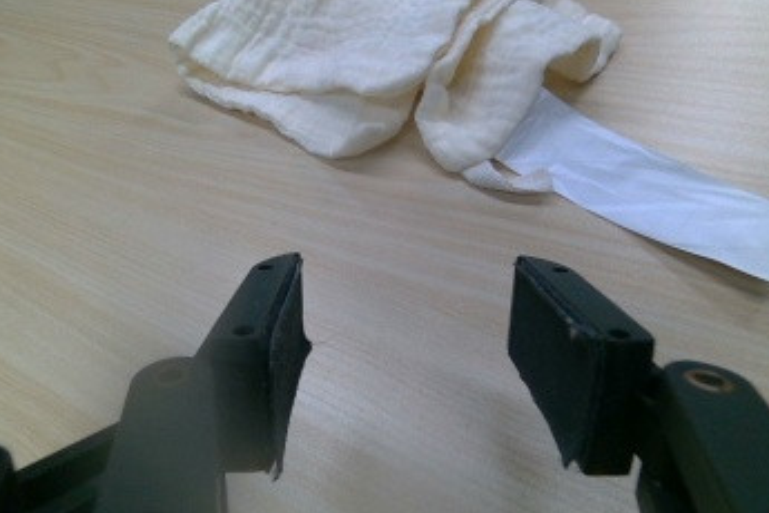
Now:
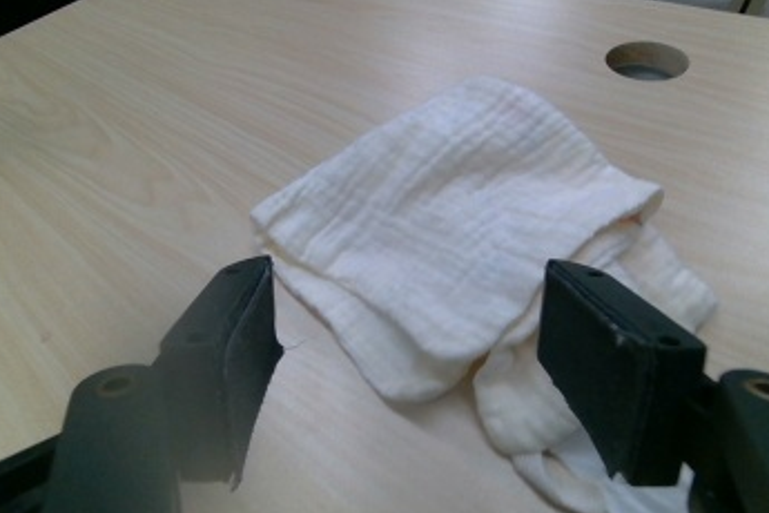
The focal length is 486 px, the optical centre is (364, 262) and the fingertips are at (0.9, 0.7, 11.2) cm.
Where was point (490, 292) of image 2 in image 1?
[416, 36]
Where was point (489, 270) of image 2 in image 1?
[412, 21]
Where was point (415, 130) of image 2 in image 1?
out of view
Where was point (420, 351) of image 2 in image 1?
[358, 99]
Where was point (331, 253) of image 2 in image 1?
[258, 64]
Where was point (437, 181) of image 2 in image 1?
out of view
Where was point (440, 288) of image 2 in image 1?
[368, 48]
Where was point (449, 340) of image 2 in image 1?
[384, 75]
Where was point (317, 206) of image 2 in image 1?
[236, 23]
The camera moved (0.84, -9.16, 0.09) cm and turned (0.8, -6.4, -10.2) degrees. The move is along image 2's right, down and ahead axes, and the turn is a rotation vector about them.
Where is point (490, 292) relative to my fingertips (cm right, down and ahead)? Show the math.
Match in image 1: (416, 36)
Lens distortion: small
With the camera's turn undone = (416, 36) rotated by (-0.8, 6.4, 10.2) degrees = (511, 57)
Disparity in y = 57 − 292 = -235 px
Pixels from centre = 57 − 262 = -205 px
Depth = (focal length × move down − pixels from centre × move ahead) ÷ disparity = (486 × (-9.16) − (-205) × 0.09) ÷ (-235) = (-4451.76 − (-18.45)) ÷ (-235) = -4433.31 ÷ (-235) = 18.9 cm
Right of the camera = (x − centre x) × depth ÷ focal length = (490 − 364) × 18.9 ÷ 486 = 4.9 cm
Down from the camera = (y − centre y) × depth ÷ focal length = (292 − 262) × 18.9 ÷ 486 = 1.2 cm
Offset = (right, down, depth) − fingertips = (4.9, 1.2, 18.9) − (0.9, 0.7, 11.2) = (4.0, 0.5, 7.7) cm
Would the fingertips close on that exact spot? no
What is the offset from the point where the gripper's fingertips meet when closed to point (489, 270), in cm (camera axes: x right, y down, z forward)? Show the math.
Match in image 1: (412, 21)
Lens distortion: small
With the camera's turn undone = (412, 21) rotated by (-0.8, 6.4, 10.2) degrees = (509, 41)
Disparity in y = 41 − 270 = -229 px
Pixels from centre = 41 − 262 = -221 px
Depth = (focal length × move down − pixels from centre × move ahead) ÷ disparity = (486 × (-9.16) − (-221) × 0.09) ÷ (-229) = (-4451.76 − (-19.89)) ÷ (-229) = -4431.87 ÷ (-229) = 19.4 cm
Right of the camera = (x − centre x) × depth ÷ focal length = (489 − 364) × 19.4 ÷ 486 = 5.0 cm
Down from the camera = (y − centre y) × depth ÷ focal length = (270 − 262) × 19.4 ÷ 486 = 0.3 cm
Offset = (right, down, depth) − fingertips = (5.0, 0.3, 19.4) − (0.9, 0.7, 11.2) = (4.1, -0.4, 8.2) cm
Would the fingertips close on that exact spot? no
